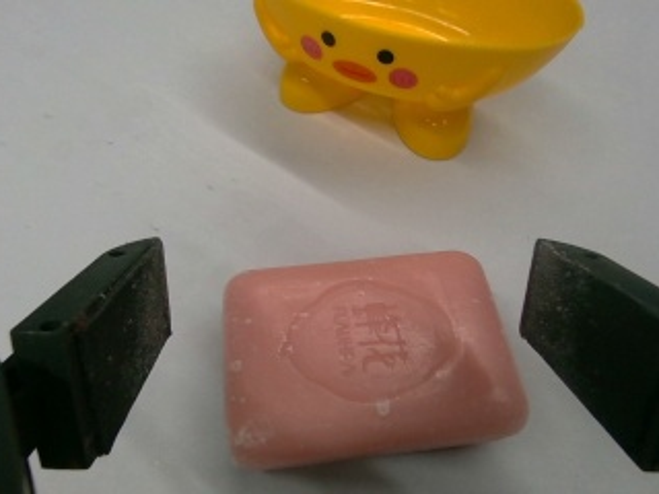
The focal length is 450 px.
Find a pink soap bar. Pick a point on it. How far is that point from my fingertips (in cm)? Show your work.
Where the fingertips would meet: pixel (343, 272), depth ≈ 11.2 cm
Pink soap bar: pixel (367, 357), depth ≈ 11.4 cm
Forward = object depth - fingertip depth = 11.4 - 11.2 = 0.2 cm
Right of the fingertips ≈ 0.6 cm
Down from the fingertips ≈ 2.2 cm
Distance = √(forward² + right² + down²) = √(0.2² + 0.6² + 2.2²) = 2.3 cm
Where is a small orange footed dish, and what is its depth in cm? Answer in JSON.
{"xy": [431, 54], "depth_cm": 14.1}
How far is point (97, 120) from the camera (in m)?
0.199
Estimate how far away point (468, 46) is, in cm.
13.7
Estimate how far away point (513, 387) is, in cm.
11.2
